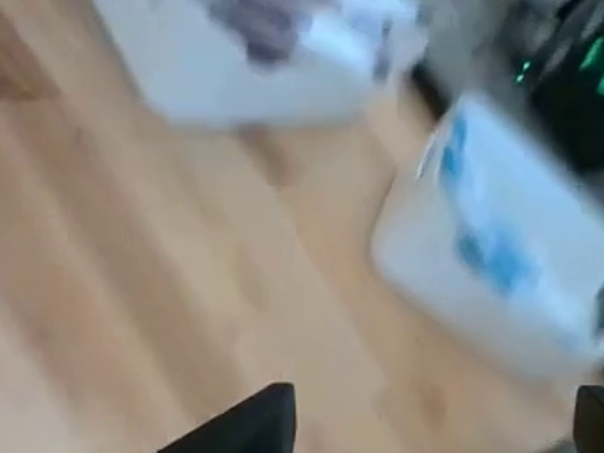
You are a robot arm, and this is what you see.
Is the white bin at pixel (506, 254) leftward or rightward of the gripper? right
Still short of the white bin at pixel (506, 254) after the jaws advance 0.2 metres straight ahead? yes
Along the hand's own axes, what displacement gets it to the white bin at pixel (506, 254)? right: 0.079 metres / down: 0.053 metres / forward: 0.308 metres
